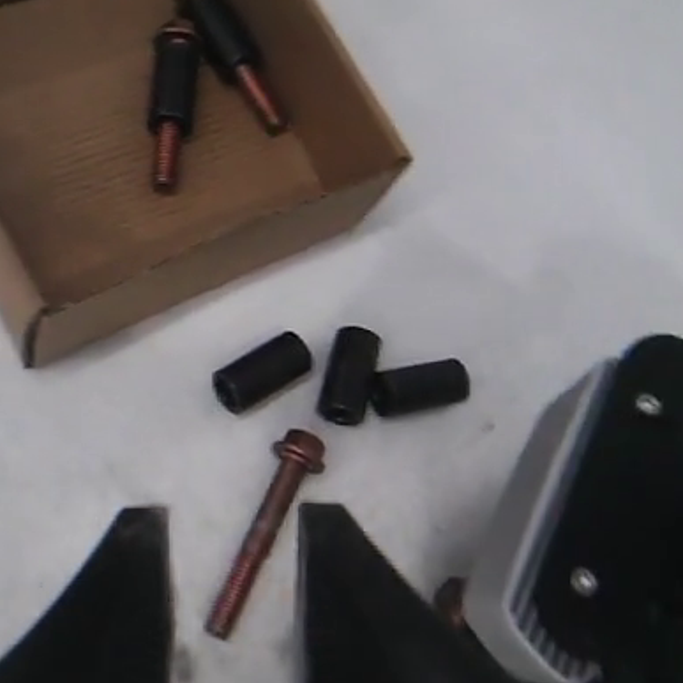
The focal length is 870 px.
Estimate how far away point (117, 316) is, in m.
0.298
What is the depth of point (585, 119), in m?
0.404
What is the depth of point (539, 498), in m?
0.195
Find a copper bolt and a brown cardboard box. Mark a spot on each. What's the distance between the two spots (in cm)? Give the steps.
Copper bolt: pixel (299, 450), depth ≈ 29.8 cm
Brown cardboard box: pixel (13, 43), depth ≈ 34.8 cm
Difference in the image plane ≈ 19.0 cm
Depth difference = 34.8 - 29.8 = 5.0 cm
Distance = sqrt(difference in the image plane^2 + depth difference^2) = sqrt(19.0^2 + 5.0^2) = 19.6 cm
